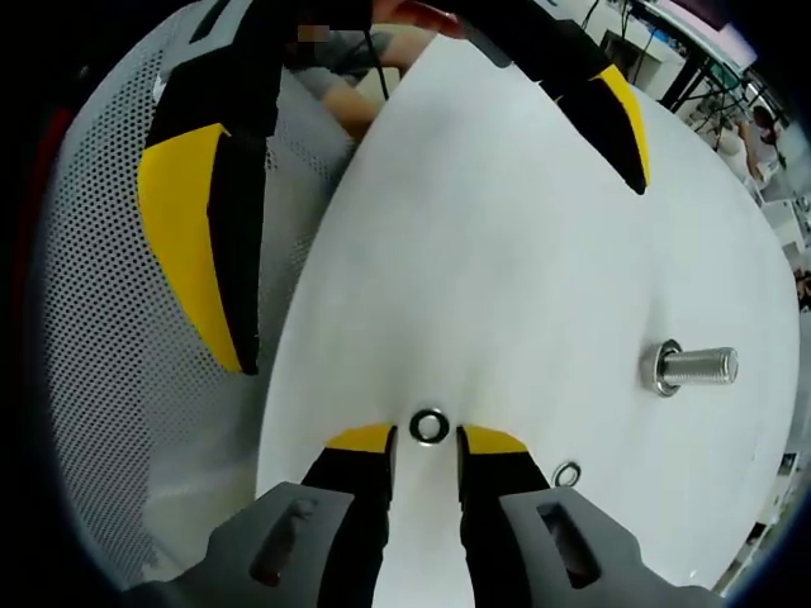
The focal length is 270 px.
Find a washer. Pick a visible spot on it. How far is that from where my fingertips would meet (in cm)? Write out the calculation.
Where the fingertips would meet: pixel (422, 432), depth ≈ 12.5 cm
Washer: pixel (430, 426), depth ≈ 12.3 cm
Forward = object depth − fingertip depth = 12.3 − 12.5 = -0.2 cm
Right of the fingertips ≈ 0.4 cm
Down from the fingertips ≈ -0.5 cm
Straight-line distance = √(forward² + right² + down²) = √((-0.2)² + 0.4² + (-0.5)²) = 0.7 cm
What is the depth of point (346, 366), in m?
0.131
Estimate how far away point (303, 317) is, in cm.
13.7
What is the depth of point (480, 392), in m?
0.125
